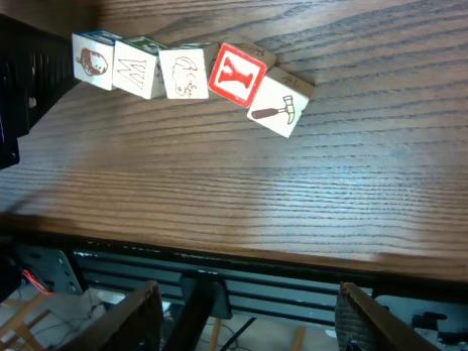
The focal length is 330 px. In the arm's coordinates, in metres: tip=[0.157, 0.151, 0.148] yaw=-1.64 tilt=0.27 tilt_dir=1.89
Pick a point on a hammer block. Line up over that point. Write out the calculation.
Hammer block: pixel (284, 94)
Going straight down, the gripper lands at: (306, 118)
Offset right in the image ≈ -0.012 m
Offset up in the image ≈ 0.024 m
Image right, in the arm's axes = (cos(yaw), sin(yaw)) = (cos(-1.64), sin(-1.64)) = (-0.069, -0.998)
Image up, in the arm's axes = (-sin(yaw), cos(yaw)) = (0.998, -0.069)
Move = offset right * image right + offset up * image up = -0.012 * (-0.069, -0.998) + 0.024 * (0.998, -0.069) = (0.025, 0.010) m
Goal = tip + move = (0.157, 0.151) + (0.025, 0.010) = (0.182, 0.161) m
Distance to move = sqrt(0.025^2 + 0.010^2) = 0.027 m
Lined up to begin with (within 0.02 m)? 0.027 >= 0.02, so no
